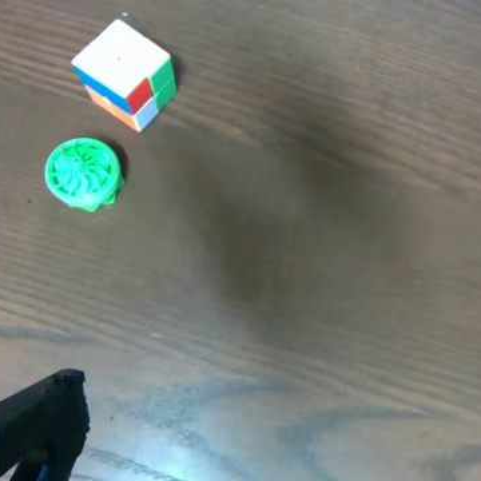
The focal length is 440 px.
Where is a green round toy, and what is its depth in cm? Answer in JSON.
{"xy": [84, 179], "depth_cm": 31.4}
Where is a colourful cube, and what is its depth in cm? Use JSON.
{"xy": [122, 64], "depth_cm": 31.1}
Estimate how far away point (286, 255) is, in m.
0.34
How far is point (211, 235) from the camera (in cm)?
34.0
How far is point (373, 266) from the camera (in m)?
0.35
